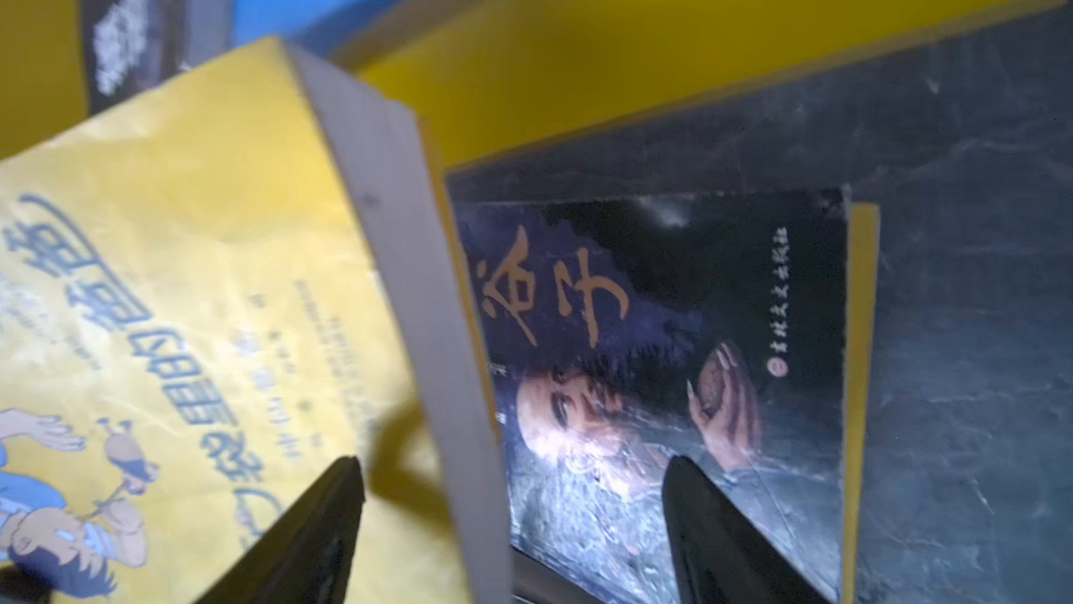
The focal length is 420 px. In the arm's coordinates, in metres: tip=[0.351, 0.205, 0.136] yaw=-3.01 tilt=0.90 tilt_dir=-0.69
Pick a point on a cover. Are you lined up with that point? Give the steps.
Cover: at (662, 311)
Going straight down, the gripper lands at: (646, 413)
Offset right in the picture ≈ 0.009 m
Offset up in the picture ≈ 0.035 m
Picture right, in the arm's axes = (cos(yaw), sin(yaw)) = (cos(-3.01), sin(-3.01)) = (-0.991, -0.131)
Picture up, in the arm's axes = (-sin(yaw), cos(yaw)) = (0.131, -0.991)
Move = offset right × picture right + offset up × picture up = 0.009 × (-0.991, -0.131) + 0.035 × (0.131, -0.991) = (-0.004, -0.036) m
New position = tip + move = (0.351, 0.205) + (-0.004, -0.036) = (0.347, 0.169) m
Distance to move = √((-0.004)² + (-0.036)²) = 0.036 m
Lined up (within 0.02 m)? 0.036 ≥ 0.02, so no
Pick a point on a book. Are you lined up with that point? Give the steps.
Book: at (189, 293)
Going straight down, the gripper lands at: (646, 413)
Offset right in the picture ≈ -0.049 m
Offset up in the picture ≈ 0.040 m
Picture right, in the arm's axes = (cos(yaw), sin(yaw)) = (cos(-3.01), sin(-3.01)) = (-0.991, -0.131)
Picture up, in the arm's axes = (-sin(yaw), cos(yaw)) = (0.131, -0.991)
Move = offset right × picture right + offset up × picture up = -0.049 × (-0.991, -0.131) + 0.040 × (0.131, -0.991) = (0.054, -0.033) m
New position = tip + move = (0.351, 0.205) + (0.054, -0.033) = (0.405, 0.172) m
Distance to move = √(0.054² + (-0.033)²) = 0.063 m
Lined up (within 0.02 m)? 0.063 ≥ 0.02, so no
